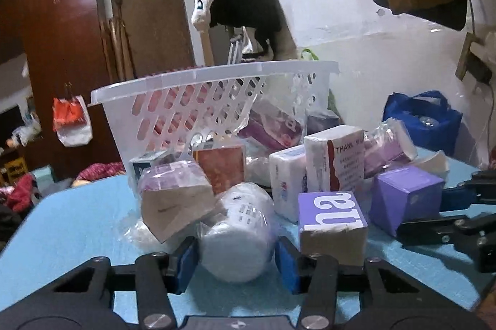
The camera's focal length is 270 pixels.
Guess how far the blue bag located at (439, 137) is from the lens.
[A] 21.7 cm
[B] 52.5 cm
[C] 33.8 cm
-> [B]
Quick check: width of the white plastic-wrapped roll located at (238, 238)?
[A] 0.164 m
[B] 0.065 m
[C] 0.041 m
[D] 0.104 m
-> [C]
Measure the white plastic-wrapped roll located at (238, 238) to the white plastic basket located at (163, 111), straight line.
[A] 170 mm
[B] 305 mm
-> [A]
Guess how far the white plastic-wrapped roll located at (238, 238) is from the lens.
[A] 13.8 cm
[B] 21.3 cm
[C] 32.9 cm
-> [A]
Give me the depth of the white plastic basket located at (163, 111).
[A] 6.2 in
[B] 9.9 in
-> [B]
